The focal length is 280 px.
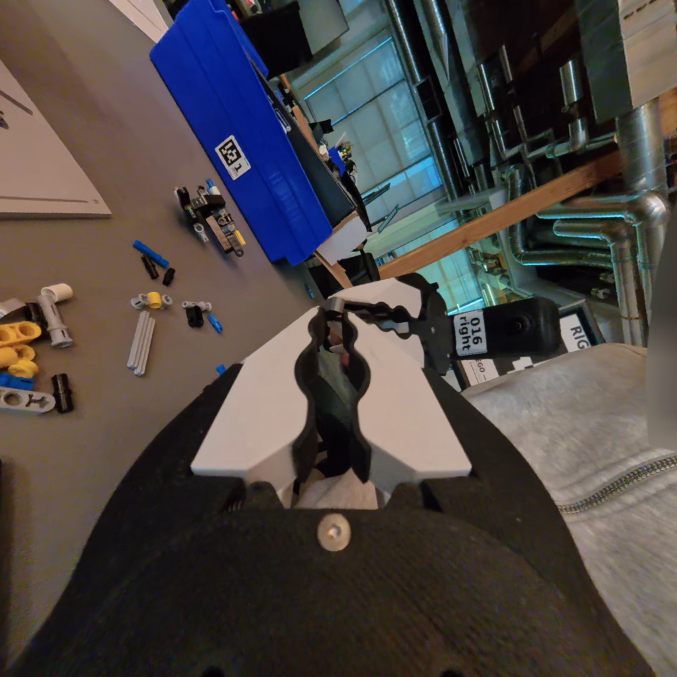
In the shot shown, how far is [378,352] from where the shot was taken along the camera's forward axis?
4.00 inches

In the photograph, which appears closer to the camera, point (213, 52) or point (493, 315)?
point (493, 315)

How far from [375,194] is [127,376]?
321.0 cm

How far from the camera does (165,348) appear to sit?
0.18 metres

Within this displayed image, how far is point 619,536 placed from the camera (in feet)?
0.59

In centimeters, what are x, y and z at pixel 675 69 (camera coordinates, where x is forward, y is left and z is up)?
(170.7, -202.3, 161.4)

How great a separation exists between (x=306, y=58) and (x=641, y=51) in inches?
81.01

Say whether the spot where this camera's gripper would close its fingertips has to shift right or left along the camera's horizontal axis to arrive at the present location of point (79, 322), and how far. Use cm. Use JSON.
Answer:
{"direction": "left", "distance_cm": 12.7}

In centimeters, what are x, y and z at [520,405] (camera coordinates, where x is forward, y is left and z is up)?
(28.3, -18.1, -6.7)

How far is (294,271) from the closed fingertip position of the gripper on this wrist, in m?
0.37

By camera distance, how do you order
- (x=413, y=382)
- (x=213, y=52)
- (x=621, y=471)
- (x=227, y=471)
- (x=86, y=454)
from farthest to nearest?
(x=213, y=52) → (x=621, y=471) → (x=86, y=454) → (x=413, y=382) → (x=227, y=471)

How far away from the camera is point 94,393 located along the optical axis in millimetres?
133

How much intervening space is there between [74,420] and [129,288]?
8.5cm

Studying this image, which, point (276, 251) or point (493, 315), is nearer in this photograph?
point (493, 315)

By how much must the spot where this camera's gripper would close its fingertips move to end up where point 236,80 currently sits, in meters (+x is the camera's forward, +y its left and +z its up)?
(0.169, 0.116, 0.278)

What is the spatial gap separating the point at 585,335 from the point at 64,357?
0.84 metres

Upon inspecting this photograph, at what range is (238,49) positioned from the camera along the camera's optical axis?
30.9 cm

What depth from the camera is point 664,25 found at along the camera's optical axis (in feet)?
5.38

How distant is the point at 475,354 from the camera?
25.4cm

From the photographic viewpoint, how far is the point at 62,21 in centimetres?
21.9

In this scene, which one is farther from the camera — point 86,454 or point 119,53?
point 119,53

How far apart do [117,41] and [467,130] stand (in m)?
5.46

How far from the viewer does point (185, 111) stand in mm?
345

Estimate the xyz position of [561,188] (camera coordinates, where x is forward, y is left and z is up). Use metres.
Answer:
(2.410, -1.895, 1.273)

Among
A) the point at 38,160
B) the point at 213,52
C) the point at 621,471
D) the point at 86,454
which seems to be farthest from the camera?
the point at 213,52

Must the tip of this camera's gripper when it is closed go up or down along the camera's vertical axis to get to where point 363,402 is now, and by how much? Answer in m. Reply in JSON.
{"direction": "down", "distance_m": 0.033}

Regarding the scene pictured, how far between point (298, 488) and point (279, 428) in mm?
252
